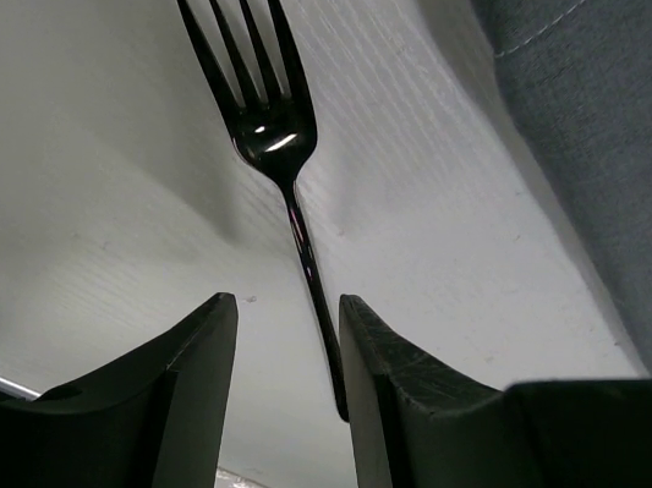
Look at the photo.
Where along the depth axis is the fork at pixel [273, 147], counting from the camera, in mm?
129 millimetres
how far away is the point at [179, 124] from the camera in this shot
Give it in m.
0.126 metres
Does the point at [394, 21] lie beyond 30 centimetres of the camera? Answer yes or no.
no
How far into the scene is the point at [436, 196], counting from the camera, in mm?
150 millimetres
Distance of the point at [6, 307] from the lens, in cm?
17.0 centimetres
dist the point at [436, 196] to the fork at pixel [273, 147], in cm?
5.4 centimetres
